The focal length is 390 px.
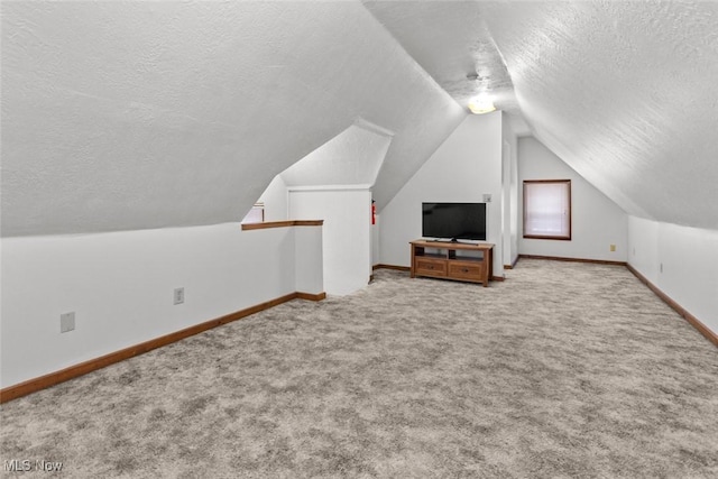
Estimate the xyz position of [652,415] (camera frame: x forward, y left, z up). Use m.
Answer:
(2.23, -1.69, -1.02)

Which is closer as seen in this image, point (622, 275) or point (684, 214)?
point (684, 214)

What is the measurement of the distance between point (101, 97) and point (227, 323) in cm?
252

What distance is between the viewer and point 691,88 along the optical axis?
1.72 m

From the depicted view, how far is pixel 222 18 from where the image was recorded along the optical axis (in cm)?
220

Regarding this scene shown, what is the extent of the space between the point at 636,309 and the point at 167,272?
5.10 meters

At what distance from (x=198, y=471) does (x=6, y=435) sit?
1175 mm

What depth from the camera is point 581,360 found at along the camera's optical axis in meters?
3.04

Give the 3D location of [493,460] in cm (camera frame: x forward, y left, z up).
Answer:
(185, -64, -106)

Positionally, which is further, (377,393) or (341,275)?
(341,275)

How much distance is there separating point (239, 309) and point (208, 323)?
1.44 ft

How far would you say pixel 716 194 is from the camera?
259cm

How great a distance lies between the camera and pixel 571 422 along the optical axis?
2.17 m

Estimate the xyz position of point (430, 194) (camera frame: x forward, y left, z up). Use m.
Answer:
(6.89, -1.27, 0.80)

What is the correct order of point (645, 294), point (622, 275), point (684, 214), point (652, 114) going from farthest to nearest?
1. point (622, 275)
2. point (645, 294)
3. point (684, 214)
4. point (652, 114)

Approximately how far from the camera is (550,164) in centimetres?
840

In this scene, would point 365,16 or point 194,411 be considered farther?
point 365,16

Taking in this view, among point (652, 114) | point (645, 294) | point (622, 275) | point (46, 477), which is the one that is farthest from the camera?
point (622, 275)

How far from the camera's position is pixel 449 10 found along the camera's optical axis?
3039 mm

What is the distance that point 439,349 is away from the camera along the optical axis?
3275 mm

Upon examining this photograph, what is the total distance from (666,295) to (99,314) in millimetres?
6041

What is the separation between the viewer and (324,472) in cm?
177

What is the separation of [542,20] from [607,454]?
7.90ft
